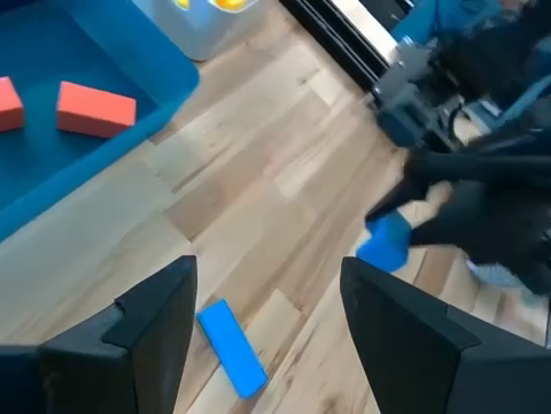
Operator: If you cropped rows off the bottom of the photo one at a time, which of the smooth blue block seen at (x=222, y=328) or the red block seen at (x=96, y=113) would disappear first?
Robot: the smooth blue block
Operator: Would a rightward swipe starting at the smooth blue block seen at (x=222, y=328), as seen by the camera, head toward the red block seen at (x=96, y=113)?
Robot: no
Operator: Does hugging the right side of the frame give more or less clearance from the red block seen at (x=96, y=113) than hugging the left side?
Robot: more
